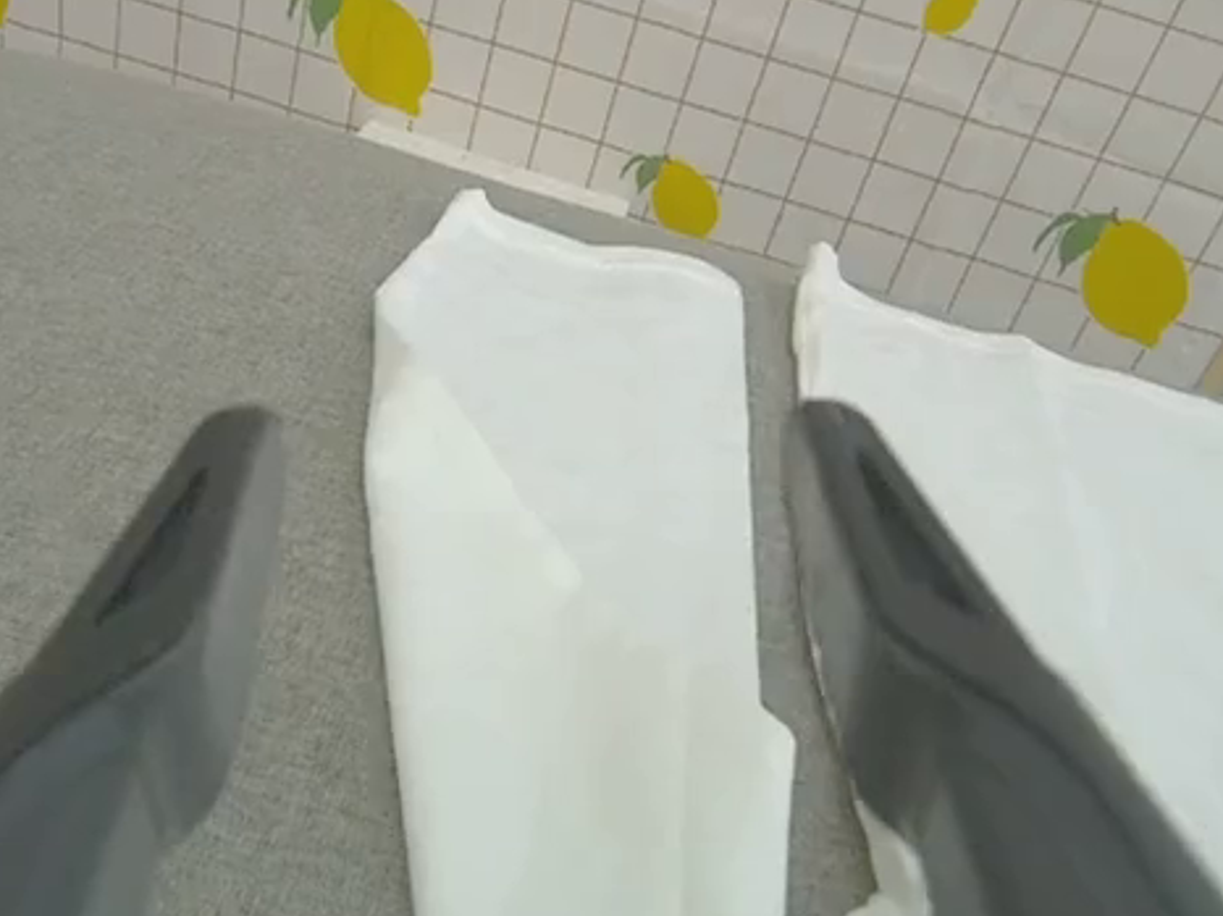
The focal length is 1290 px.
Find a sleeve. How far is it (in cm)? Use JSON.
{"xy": [568, 610], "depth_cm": 29.1}
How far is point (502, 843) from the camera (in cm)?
24.0
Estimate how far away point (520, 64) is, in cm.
97.2
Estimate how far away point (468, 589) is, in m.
0.290
